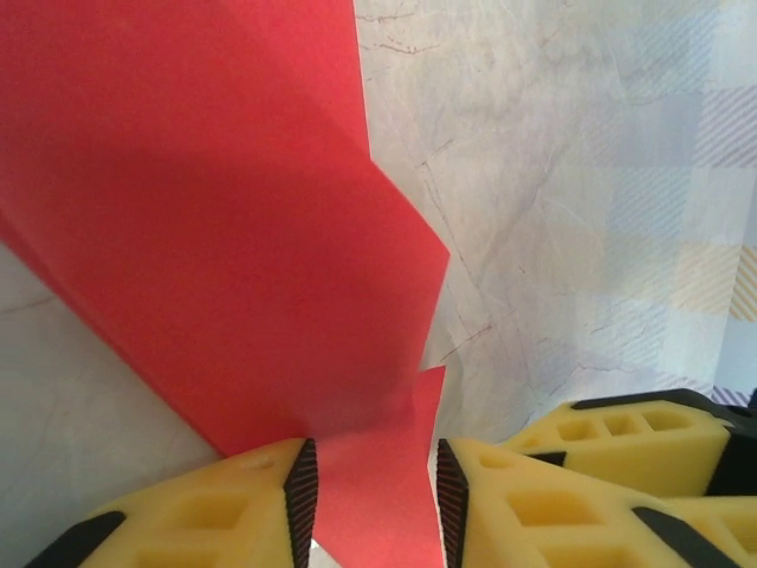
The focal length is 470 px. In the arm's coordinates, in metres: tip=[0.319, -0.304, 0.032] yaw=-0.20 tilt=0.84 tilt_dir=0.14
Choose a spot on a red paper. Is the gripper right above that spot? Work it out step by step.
Red paper: pixel (187, 198)
Where the gripper would land: (336, 440)
Gap right in the picture ≈ -0.029 m
Gap up in the picture ≈ 0.052 m
Picture right, in the arm's axes = (cos(yaw), sin(yaw)) = (cos(-0.20), sin(-0.20)) = (0.980, -0.199)
Picture up, in the arm's axes = (-sin(yaw), cos(yaw)) = (0.199, 0.980)
Move = gap right × picture right + gap up × picture up = -0.029 × (0.980, -0.199) + 0.052 × (0.199, 0.980) = (-0.018, 0.057) m
New position = tip + move = (0.319, -0.304) + (-0.018, 0.057) = (0.301, -0.247) m
Length of the move = √((-0.018)² + 0.057²) = 0.060 m
Lined up (within 0.02 m)? 0.060 ≥ 0.02, so no
